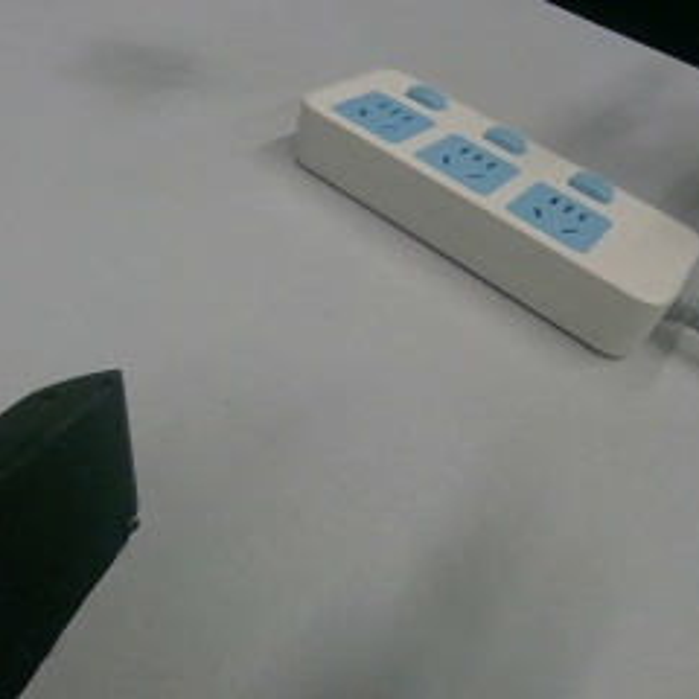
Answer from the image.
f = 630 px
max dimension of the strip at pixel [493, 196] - 16.5 cm
